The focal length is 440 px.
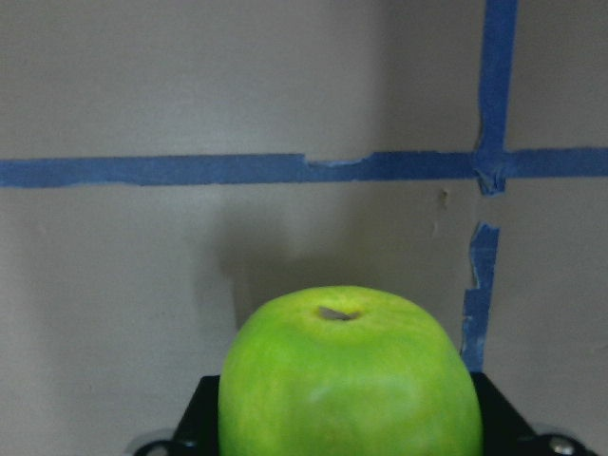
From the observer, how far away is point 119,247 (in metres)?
0.156

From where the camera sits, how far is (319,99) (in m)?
0.140

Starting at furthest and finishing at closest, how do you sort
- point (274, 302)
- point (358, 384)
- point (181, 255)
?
point (181, 255) → point (274, 302) → point (358, 384)

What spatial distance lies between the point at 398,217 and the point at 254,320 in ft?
0.203

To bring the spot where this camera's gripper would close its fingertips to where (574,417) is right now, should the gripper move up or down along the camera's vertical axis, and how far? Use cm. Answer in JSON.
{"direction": "down", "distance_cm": 2.0}

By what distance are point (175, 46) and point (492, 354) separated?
158 millimetres

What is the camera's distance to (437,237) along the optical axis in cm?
15.6

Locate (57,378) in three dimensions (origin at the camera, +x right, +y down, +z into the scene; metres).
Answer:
(-0.098, 0.059, 0.174)

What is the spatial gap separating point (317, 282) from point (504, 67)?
0.094 meters

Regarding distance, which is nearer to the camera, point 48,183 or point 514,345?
point 48,183

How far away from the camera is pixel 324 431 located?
10.4cm

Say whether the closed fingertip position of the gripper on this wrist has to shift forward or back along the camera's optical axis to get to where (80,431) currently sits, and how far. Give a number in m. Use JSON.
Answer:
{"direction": "forward", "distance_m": 0.022}

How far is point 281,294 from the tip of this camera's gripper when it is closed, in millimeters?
40

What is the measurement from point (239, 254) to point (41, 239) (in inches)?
2.75

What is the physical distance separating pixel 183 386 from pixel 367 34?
0.145m

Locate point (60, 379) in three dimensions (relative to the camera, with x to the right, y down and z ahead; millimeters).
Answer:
(-97, 59, 174)

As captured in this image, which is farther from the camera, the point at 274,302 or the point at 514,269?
the point at 514,269

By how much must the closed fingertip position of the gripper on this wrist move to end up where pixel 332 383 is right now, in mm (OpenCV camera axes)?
(-6, -20, -54)

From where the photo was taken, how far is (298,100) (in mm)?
140

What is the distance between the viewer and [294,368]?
110 millimetres

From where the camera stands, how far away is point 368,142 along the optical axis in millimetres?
145

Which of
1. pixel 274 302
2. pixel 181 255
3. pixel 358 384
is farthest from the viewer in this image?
pixel 181 255

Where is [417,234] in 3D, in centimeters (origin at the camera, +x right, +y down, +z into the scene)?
(3.9, 0.2, 15.5)

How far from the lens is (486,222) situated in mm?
154

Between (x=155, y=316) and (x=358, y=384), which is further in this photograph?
(x=155, y=316)

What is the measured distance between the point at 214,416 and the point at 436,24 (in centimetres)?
13.4

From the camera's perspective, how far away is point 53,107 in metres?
0.141
